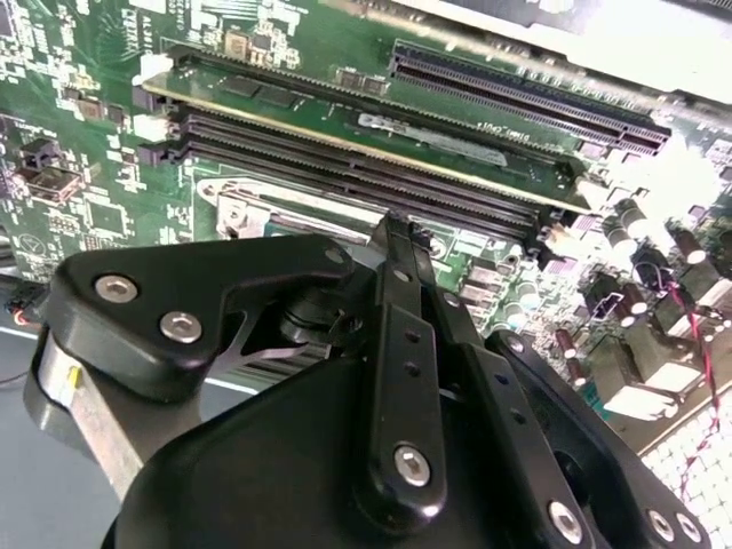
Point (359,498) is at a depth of 6.1 centimeters.
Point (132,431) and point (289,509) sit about 2.6 centimeters from each other.
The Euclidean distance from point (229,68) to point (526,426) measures 13.4 centimeters.
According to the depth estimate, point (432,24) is 13.5 centimeters from the camera.
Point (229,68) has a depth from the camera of 14.5 centimeters.
